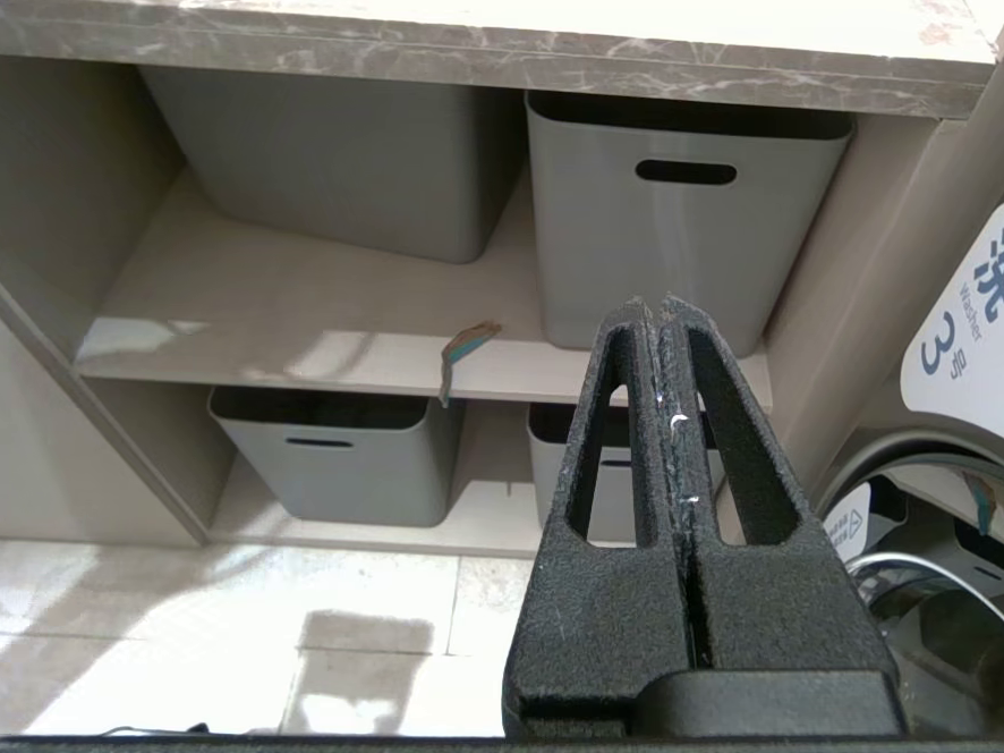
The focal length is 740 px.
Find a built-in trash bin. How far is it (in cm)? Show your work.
Position in the image: (679, 184)
Opposite edges: (535, 218), (803, 235)
Apparent span = sqrt((803 - 535)**2 + (235 - 218)**2) = 269 px
True span ~ 23.0 cm
Distance = focal length * true span / apparent span = 740 * 23.0 / 269 = 63.3 cm
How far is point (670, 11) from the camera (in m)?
0.412
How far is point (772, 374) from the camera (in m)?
0.765
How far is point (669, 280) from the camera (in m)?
0.690
